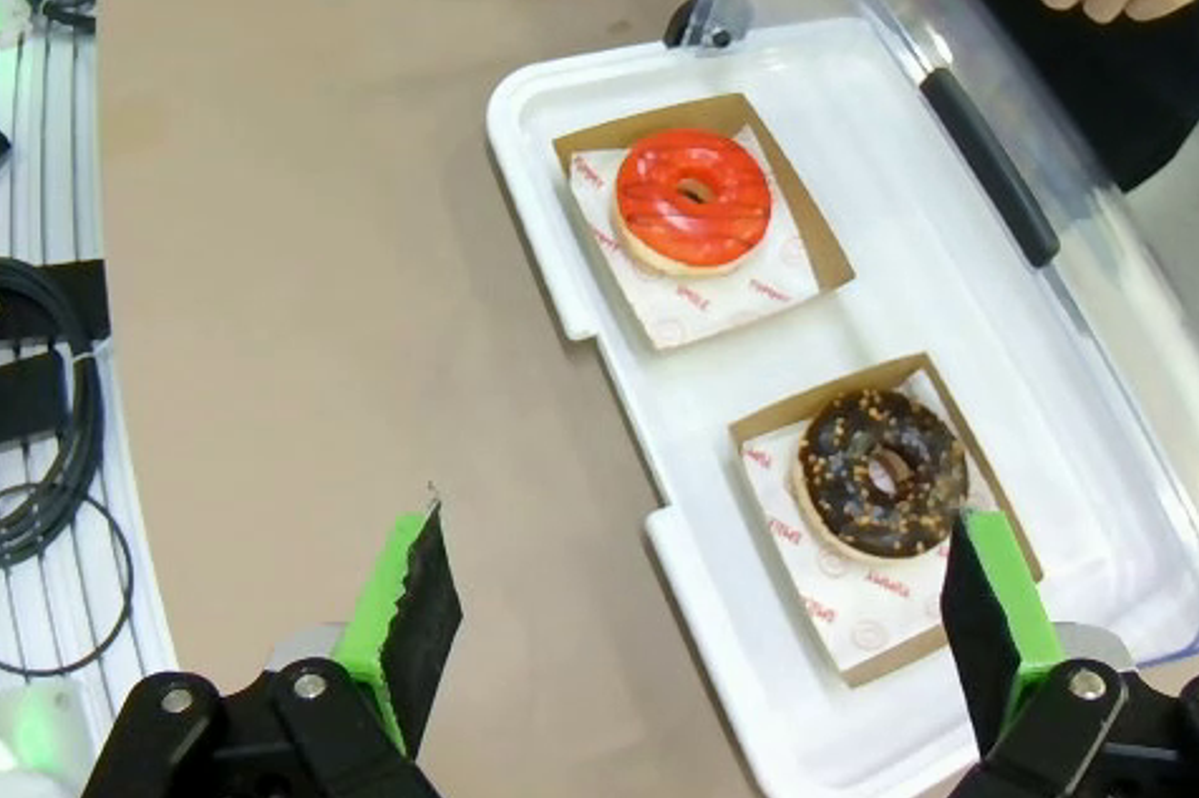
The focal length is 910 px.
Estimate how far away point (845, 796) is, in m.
0.38
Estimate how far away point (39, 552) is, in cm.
48.2
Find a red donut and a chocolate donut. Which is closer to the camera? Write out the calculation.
Red donut: pixel (691, 190), depth ≈ 52.3 cm
Chocolate donut: pixel (882, 474), depth ≈ 45.1 cm
Compare the depths: 45.1 < 52.3
Answer: chocolate donut
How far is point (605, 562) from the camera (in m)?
0.43
